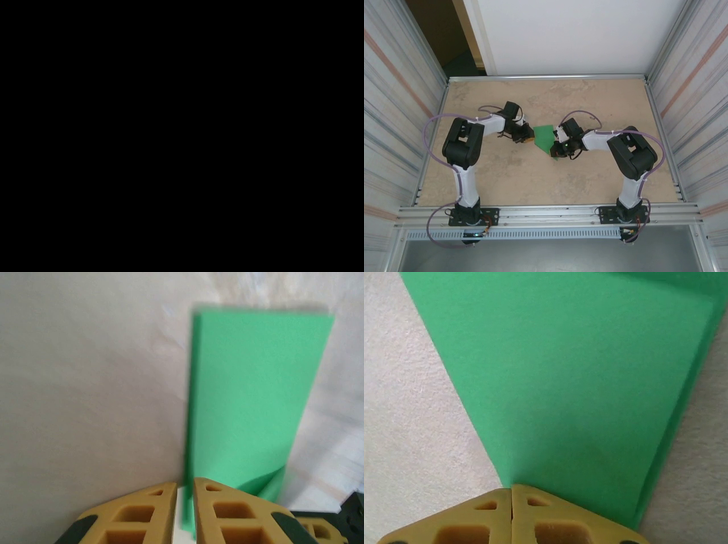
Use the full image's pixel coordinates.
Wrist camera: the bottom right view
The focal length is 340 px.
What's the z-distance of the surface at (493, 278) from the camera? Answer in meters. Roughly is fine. It's about 0.08 meters away.
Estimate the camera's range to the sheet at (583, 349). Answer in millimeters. The depth is 74 millimeters.
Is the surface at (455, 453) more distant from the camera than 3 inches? yes
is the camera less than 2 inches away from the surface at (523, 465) no
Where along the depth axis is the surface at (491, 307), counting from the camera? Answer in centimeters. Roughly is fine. 8 centimeters, roughly.
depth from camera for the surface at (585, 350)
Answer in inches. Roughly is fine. 3 inches or so.
